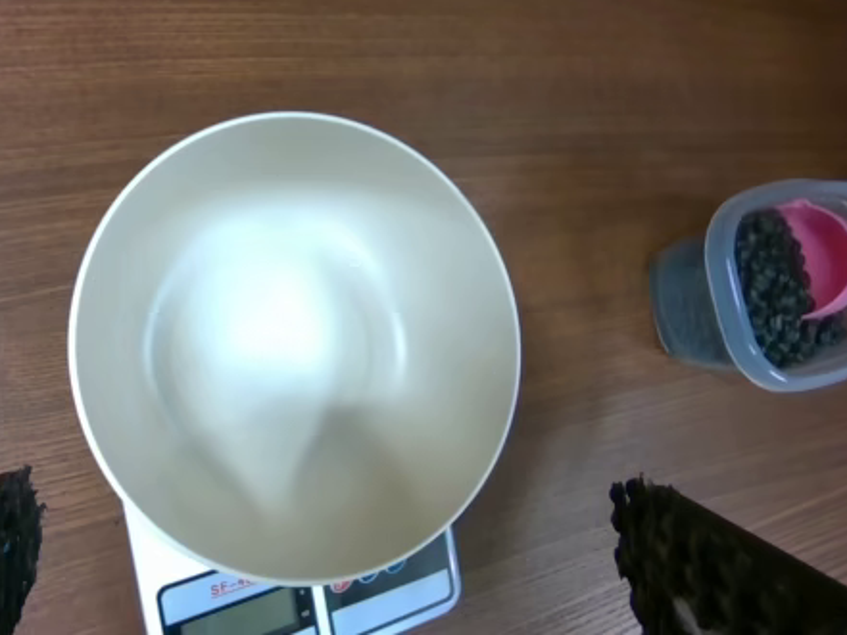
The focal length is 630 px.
Width across the white bowl, please.
A) 6.5 in
B) 11.0 in
A)
how far is the scoop located at column 844, row 267 from the scale located at column 198, row 603 in real life
A) 16.6 in
B) 24.6 in
A)
Given the scale and the scoop located at column 844, row 267, return the one closer to the camera.
A) the scoop
B) the scale
B)
For this image, determine the depth of the white bowl.
A) 11.4 in
B) 5.5 in
A)
